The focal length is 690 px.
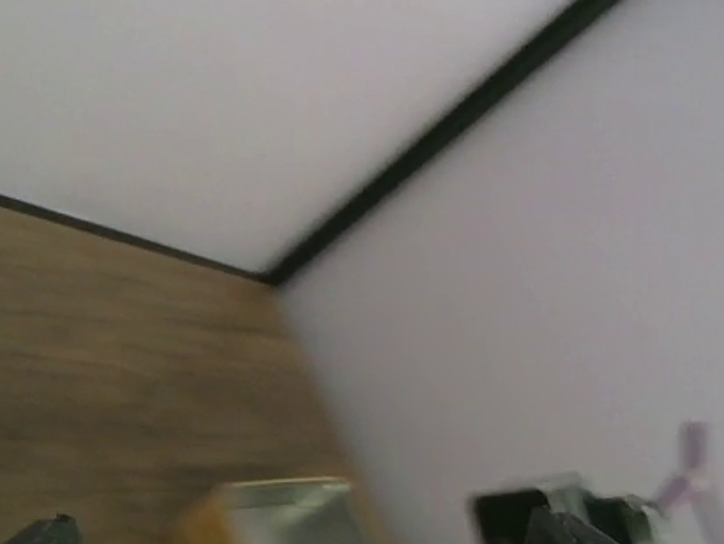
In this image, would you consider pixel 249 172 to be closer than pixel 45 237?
No

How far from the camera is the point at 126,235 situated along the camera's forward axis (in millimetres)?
794

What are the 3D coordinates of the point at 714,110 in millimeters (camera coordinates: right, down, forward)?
(368, -169, 764)

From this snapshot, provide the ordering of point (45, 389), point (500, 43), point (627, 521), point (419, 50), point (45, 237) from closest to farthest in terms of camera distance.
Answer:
1. point (627, 521)
2. point (45, 389)
3. point (45, 237)
4. point (419, 50)
5. point (500, 43)

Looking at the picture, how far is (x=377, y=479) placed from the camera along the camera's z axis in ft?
2.815

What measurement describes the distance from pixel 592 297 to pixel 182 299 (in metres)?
0.454

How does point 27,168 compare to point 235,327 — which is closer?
point 27,168

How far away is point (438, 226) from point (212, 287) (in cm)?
29.6

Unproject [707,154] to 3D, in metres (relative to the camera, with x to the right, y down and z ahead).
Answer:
(0.359, -0.122, 0.758)

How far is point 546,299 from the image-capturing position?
2.654 feet

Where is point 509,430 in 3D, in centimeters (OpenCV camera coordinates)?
(16.6, 18.0, 79.5)

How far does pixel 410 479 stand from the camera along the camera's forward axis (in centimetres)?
83.8

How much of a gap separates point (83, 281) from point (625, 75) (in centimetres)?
63.5

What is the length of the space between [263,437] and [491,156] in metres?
0.445

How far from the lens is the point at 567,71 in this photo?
0.856m

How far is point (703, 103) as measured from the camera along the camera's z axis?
2.529 feet

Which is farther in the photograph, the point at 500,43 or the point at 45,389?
the point at 500,43

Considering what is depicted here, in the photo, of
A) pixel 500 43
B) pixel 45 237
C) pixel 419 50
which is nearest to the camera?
pixel 45 237

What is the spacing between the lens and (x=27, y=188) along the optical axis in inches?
26.54

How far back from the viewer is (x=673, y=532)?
0.692 meters

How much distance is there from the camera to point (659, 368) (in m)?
0.733

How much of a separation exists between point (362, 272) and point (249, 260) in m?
0.160

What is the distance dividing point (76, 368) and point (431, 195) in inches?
20.21
